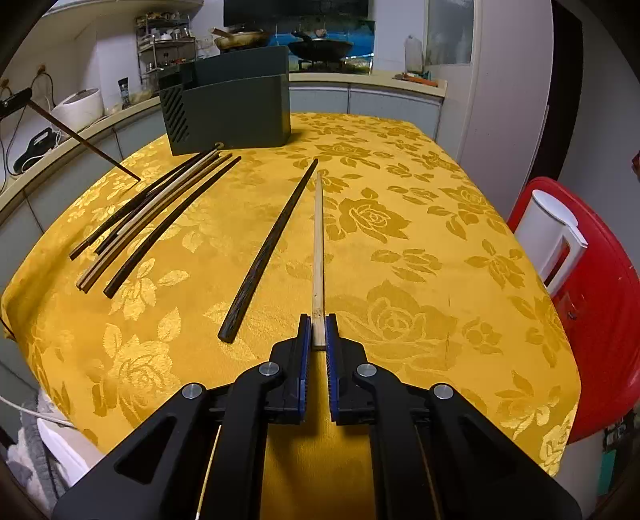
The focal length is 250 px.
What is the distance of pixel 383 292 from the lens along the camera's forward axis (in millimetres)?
148

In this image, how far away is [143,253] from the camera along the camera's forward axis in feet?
0.558

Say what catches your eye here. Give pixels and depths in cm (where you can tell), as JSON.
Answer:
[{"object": "red chair", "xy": [600, 320]}, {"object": "yellow floral cloth", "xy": [400, 280], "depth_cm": 15.4}, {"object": "pale bamboo chopstick", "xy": [318, 240], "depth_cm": 18.1}, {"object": "utensil holder", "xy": [231, 108], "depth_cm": 29.1}]

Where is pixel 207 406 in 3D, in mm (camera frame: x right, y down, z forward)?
(-35, 45, 62)

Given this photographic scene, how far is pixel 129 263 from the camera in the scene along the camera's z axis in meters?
0.156

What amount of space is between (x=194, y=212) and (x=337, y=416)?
0.214 metres

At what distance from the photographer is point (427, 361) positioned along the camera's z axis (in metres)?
0.114

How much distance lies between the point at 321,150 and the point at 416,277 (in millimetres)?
246

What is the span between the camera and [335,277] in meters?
0.156

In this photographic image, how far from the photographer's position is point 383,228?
193 millimetres

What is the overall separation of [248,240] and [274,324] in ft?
0.254

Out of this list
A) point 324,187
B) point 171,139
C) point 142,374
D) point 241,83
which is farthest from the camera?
point 171,139

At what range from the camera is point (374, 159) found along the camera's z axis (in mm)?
301

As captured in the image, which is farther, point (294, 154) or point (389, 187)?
point (294, 154)

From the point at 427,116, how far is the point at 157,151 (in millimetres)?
947

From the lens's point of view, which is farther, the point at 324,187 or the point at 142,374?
the point at 324,187

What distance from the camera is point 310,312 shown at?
13.7 centimetres

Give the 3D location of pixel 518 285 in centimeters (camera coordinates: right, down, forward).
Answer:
(16.2, 1.8, 14.9)
